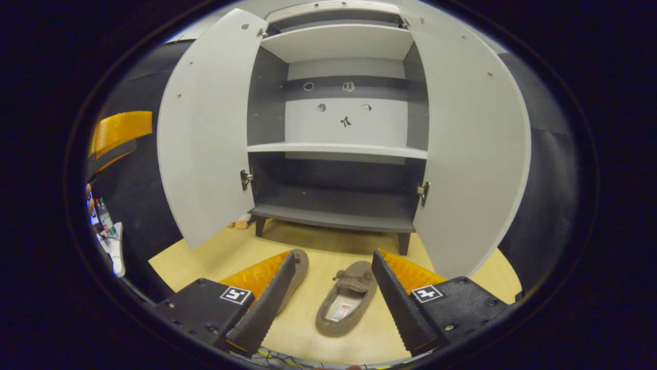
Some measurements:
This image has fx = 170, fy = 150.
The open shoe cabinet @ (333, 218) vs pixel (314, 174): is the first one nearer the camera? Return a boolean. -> True
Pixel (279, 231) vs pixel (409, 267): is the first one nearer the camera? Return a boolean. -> False
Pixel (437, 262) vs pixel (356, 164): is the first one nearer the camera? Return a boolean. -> True
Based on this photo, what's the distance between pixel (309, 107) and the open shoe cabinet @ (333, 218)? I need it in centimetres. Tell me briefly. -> Close to 49 cm.
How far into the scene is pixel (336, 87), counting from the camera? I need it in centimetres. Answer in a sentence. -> It's roughly 52 cm from the lens.
